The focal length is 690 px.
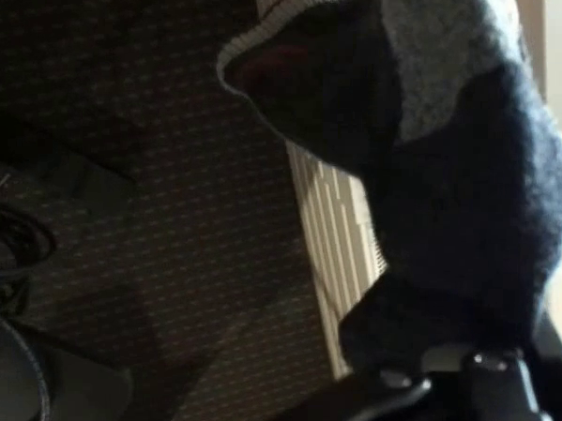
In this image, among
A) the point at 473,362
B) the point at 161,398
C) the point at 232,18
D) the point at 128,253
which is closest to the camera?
the point at 473,362

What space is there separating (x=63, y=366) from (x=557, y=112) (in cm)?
39.1

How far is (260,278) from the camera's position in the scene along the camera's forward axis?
4.344 ft

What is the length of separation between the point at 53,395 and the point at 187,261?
776mm

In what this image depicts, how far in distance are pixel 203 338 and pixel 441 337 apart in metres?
1.252

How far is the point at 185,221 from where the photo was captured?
4.127 feet

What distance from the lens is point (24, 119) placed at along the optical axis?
115.8 cm

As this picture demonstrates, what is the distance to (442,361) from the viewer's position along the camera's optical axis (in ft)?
0.413

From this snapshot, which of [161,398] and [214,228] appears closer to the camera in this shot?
[214,228]

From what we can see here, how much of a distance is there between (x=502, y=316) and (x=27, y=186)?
1.155m

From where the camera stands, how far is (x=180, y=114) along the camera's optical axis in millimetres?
1191

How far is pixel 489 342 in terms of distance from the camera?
0.441ft

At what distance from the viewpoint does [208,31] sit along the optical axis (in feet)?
3.781

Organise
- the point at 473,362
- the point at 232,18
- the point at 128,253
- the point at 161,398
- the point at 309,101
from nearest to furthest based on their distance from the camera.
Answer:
the point at 473,362, the point at 309,101, the point at 232,18, the point at 128,253, the point at 161,398

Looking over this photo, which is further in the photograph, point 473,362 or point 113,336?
point 113,336

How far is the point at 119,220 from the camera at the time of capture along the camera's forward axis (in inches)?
48.88

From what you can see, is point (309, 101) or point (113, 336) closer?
point (309, 101)

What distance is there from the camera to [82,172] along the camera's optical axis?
3.911 ft

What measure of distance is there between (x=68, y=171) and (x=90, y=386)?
0.727m

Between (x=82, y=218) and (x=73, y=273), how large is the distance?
0.106 meters

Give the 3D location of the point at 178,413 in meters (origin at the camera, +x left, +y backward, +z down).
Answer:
(0.204, -1.421, 0.412)

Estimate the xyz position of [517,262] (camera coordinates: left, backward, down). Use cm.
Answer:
(-4.6, -12.8, 1.0)

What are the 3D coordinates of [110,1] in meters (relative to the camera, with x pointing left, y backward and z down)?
(0.252, -1.117, -0.315)
